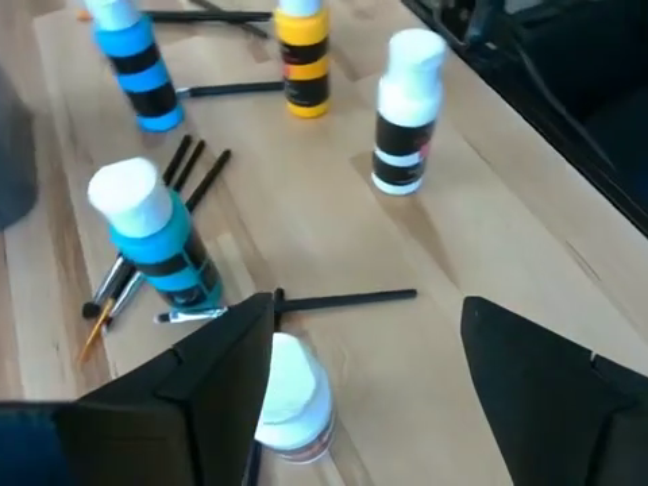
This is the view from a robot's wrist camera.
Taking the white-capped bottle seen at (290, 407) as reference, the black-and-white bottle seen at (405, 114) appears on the right side in the photo.
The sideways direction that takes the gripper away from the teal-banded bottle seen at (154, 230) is right.
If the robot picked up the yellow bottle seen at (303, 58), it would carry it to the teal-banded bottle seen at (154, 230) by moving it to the left in the frame.
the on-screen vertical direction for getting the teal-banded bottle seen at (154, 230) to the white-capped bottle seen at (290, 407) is down
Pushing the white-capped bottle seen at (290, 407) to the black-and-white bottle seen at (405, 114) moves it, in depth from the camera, farther
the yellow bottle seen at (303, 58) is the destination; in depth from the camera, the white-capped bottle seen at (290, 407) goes farther
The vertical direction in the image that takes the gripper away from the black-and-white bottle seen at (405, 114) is down.
